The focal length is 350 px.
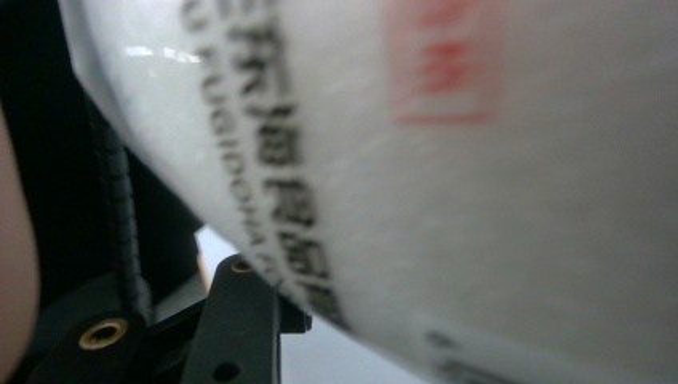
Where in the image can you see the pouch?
(446, 160)

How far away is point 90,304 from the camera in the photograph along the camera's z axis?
0.268 m

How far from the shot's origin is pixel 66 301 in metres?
0.268

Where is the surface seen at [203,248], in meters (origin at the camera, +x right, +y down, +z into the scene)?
(-0.150, 0.064, 0.386)

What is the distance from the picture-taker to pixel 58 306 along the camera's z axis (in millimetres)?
265

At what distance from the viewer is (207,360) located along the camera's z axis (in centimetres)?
5.9

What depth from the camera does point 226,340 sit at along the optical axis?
2.51 inches

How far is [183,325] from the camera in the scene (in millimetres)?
77

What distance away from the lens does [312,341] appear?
244mm

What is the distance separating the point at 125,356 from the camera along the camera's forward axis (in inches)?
2.47
